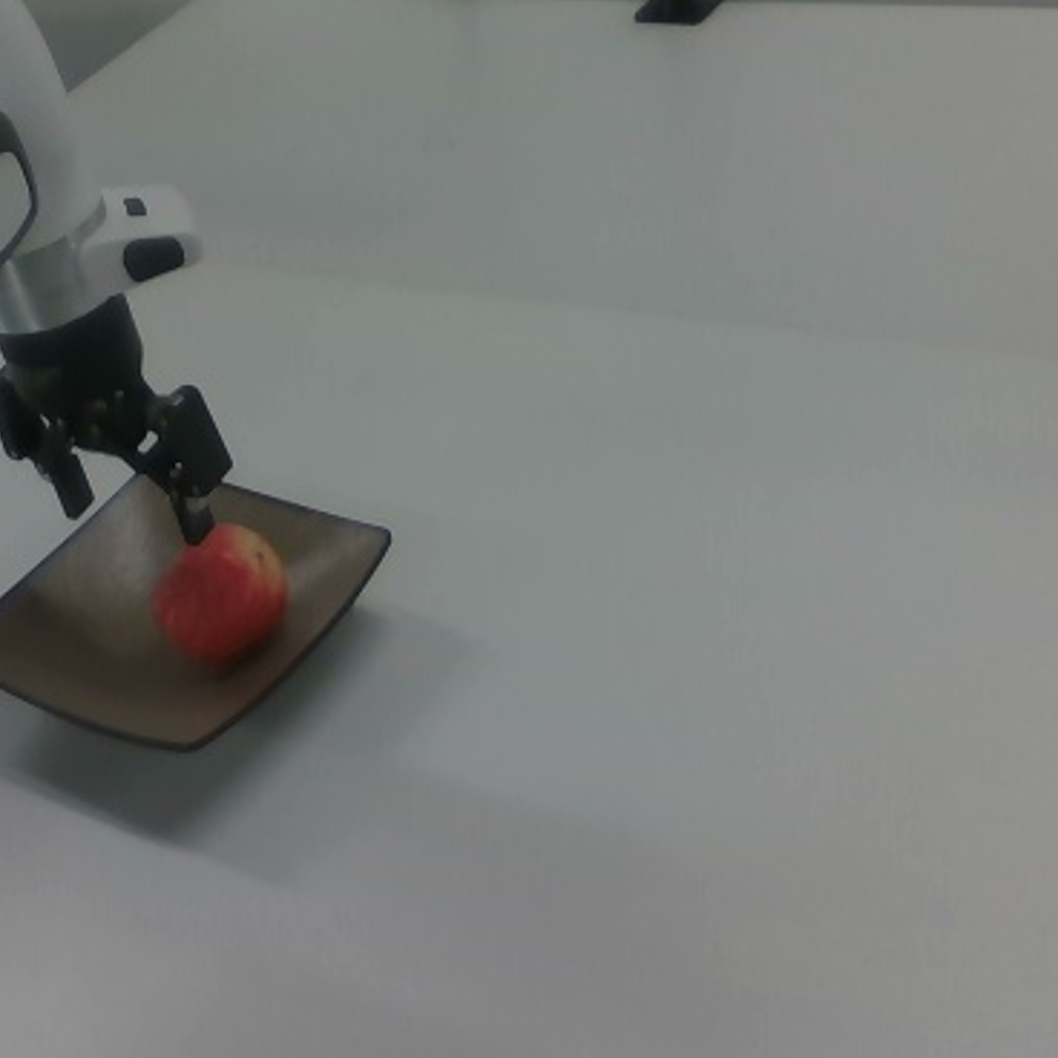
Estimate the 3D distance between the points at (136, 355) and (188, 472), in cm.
7.1
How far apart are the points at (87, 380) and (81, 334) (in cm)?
2.8
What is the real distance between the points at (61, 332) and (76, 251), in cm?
5.3
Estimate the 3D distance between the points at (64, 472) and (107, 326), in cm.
14.4
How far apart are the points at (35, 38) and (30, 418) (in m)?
0.269
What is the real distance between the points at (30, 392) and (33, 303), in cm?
6.8
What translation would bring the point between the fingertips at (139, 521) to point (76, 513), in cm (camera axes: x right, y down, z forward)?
-4.0, -0.4, 1.8
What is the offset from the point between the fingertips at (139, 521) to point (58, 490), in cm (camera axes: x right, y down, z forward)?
-4.9, -1.9, 0.3
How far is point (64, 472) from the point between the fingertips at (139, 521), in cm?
5.4
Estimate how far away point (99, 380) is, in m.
0.943
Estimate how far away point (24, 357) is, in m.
0.934
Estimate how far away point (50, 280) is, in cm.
89.7
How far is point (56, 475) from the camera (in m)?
1.040
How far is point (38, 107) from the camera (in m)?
0.860
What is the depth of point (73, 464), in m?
1.052
